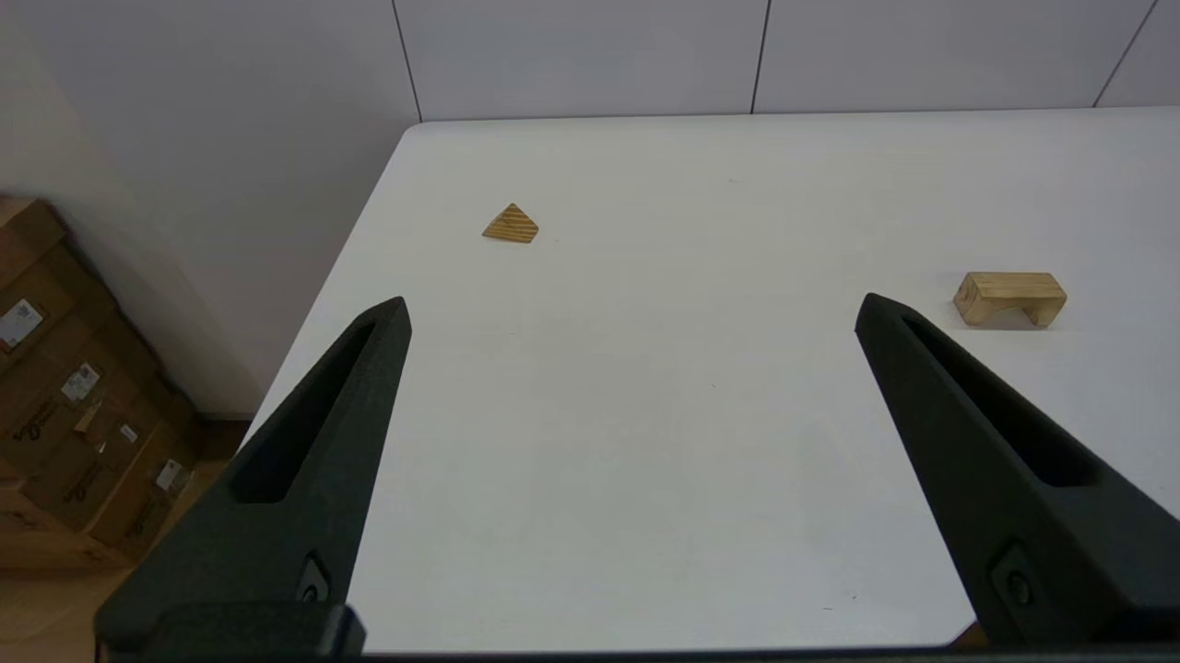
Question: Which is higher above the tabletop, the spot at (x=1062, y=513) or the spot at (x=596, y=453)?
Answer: spot at (x=1062, y=513)

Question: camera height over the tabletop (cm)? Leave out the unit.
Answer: 31.8

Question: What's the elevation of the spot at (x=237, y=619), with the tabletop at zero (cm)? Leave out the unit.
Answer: 26.1

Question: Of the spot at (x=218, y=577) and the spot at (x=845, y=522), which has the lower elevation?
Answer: spot at (x=845, y=522)

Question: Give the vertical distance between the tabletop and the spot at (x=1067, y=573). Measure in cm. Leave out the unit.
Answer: 25.0

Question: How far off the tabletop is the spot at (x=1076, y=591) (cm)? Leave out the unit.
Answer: 25.0

